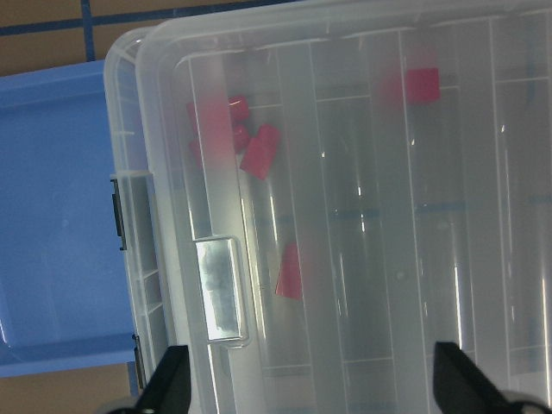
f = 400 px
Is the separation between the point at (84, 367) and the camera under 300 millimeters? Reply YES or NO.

NO

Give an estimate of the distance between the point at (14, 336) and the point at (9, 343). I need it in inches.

roughly 0.4 inches

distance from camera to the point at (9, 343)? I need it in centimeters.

Maybe 48.5 centimeters.

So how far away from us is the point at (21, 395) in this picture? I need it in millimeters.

It's roughly 490 millimeters from the lens.

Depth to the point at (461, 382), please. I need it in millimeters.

That's 123 millimeters.

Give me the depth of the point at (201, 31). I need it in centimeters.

Approximately 26.7 centimeters.

